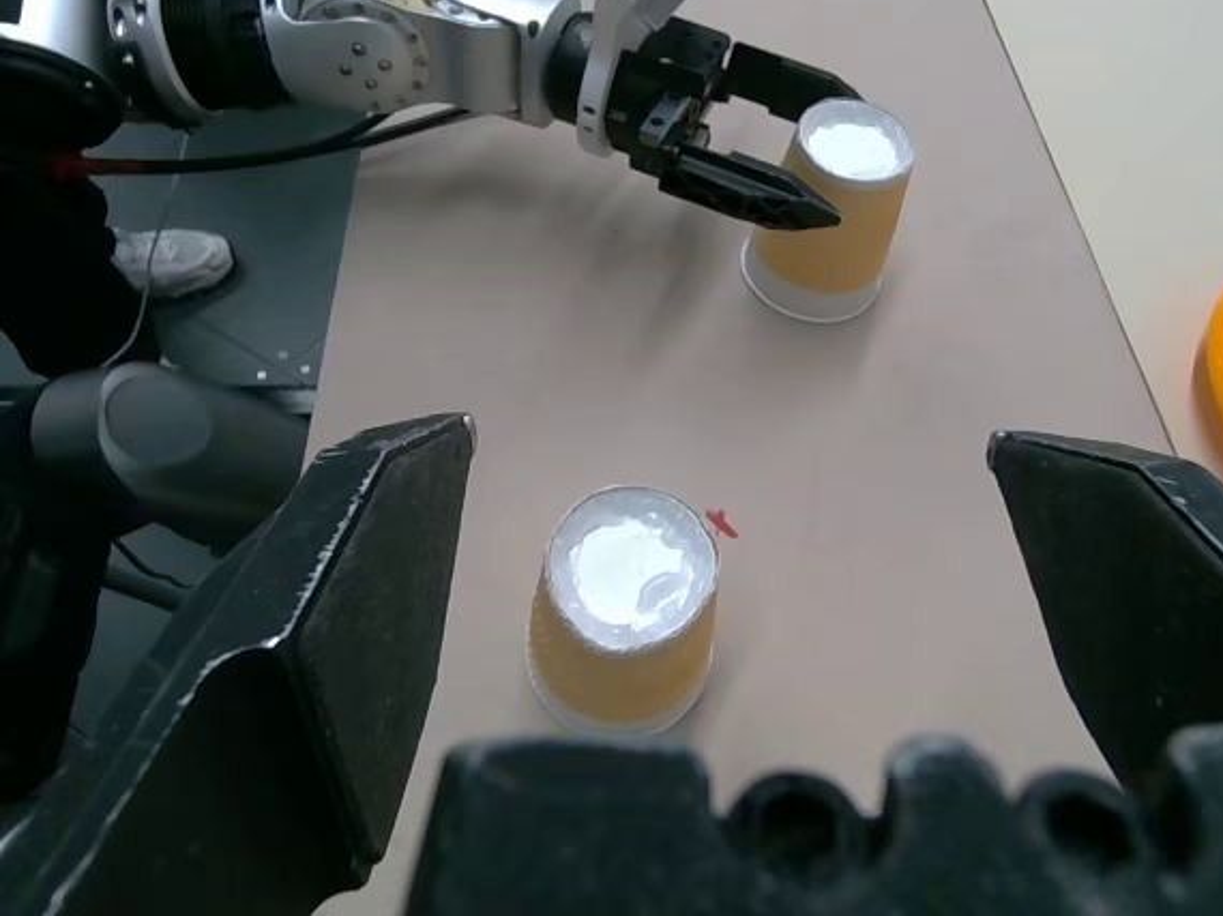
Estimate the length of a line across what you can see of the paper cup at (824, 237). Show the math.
Actual size ≈ 10.1 cm
Edges: (790, 316), (881, 110)
Size in the image = √((881 − 790)² + (316 − 110)²) = 225 px
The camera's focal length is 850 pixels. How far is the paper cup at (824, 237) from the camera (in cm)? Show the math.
Distance = focal length × actual size ÷ size in the image = 850 × 10.1 ÷ 225 = 38.2 cm
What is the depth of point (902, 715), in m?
0.315
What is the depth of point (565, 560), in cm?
25.3
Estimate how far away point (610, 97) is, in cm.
35.7
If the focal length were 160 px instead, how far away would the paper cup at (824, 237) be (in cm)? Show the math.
Distance = focal length × actual size ÷ size in the image = 160 × 10.1 ÷ 225 = 7.2 cm
